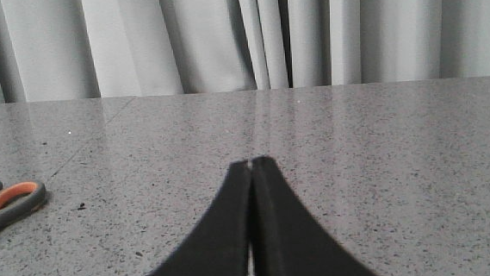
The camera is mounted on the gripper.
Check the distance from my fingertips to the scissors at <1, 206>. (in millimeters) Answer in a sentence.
The scissors at <1, 206> lies roughly 331 mm from the fingertips.

